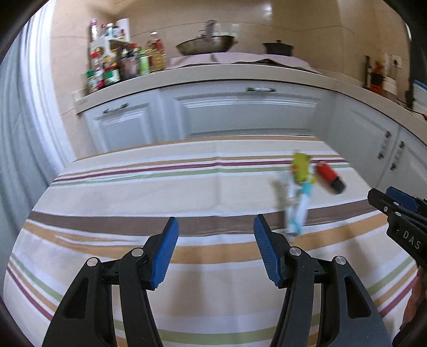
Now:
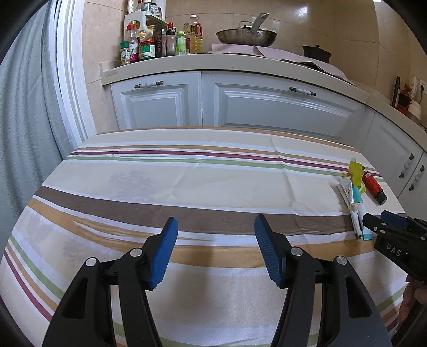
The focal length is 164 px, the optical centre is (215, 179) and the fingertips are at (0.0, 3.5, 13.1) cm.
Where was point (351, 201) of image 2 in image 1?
[287, 196]
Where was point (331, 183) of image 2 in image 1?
[270, 179]
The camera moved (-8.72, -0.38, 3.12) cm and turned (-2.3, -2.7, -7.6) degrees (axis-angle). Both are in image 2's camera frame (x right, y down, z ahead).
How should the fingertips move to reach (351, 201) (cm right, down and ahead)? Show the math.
Same point in image 1: (287, 196)
Lens distortion: too large to triangulate
Estimated depth ≈ 17.0 cm
Right of the camera ≈ 19.0 cm
Down from the camera ≈ 3.1 cm
From the fingertips = (right, down, depth) - fingertips = (19.0, 3.1, 17.0) - (0.0, 3.5, 13.1) = (19.0, -0.4, 3.9) cm
If I closed now, would that point be between the fingertips? no
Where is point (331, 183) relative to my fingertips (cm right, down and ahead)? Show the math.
Same point in image 1: (270, 179)
Lens distortion: too large to triangulate
Estimated depth ≈ 21.9 cm
Right of the camera ≈ 19.0 cm
Down from the camera ≈ 0.7 cm
From the fingertips = (right, down, depth) - fingertips = (19.0, 0.7, 21.9) - (0.0, 3.5, 13.1) = (19.0, -2.8, 8.8) cm
If I closed now, would that point be between the fingertips? no
